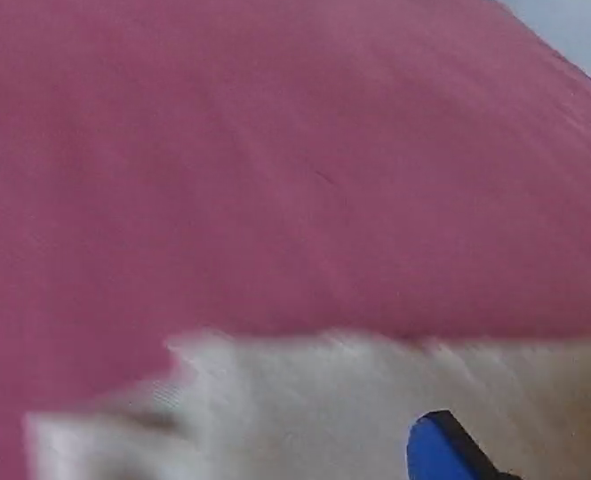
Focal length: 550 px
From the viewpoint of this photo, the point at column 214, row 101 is 42.0 cm away.
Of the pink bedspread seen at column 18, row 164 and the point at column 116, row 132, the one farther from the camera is the point at column 116, row 132.
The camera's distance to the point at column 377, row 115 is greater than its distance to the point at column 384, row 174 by 6.6 cm.
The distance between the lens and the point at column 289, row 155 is 39.8 cm.
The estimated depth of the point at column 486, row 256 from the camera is 38.9 cm.
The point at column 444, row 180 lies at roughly 44.0 cm from the camera.
